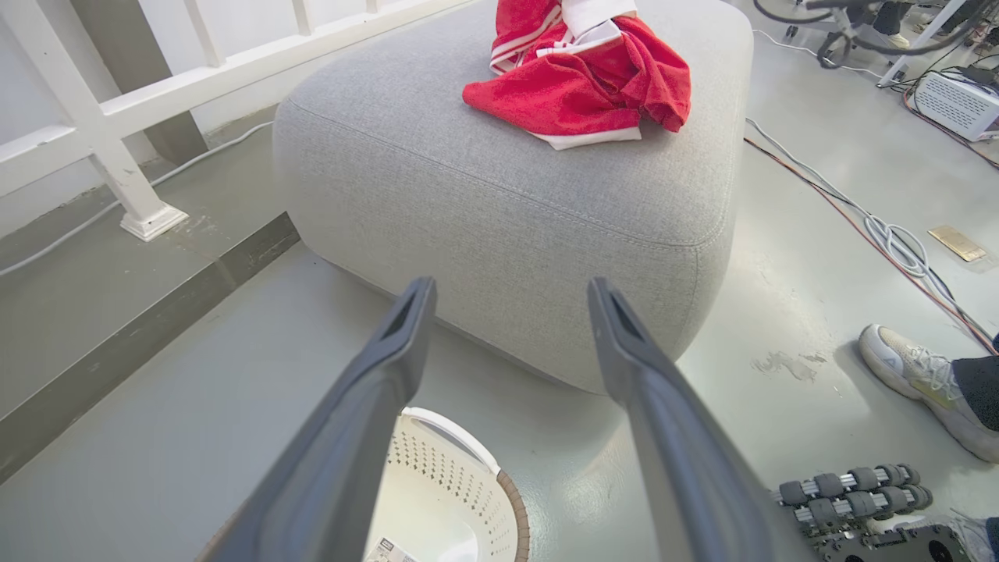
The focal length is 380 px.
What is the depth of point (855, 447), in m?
0.554
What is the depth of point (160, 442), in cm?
45.8
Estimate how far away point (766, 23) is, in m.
2.266
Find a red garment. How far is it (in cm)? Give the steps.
Pixel: (577, 87)
Endpoints: (500, 74), (688, 74)
Apparent size = 688 - 500 = 188 px
Actual size ~ 17.5 cm
Distance from the camera = focal length * actual size / apparent size = 380 * 17.5 / 188 = 35.4 cm
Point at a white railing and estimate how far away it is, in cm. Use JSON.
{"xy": [98, 123], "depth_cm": 47.3}
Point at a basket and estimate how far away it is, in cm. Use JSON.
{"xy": [449, 506], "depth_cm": 44.7}
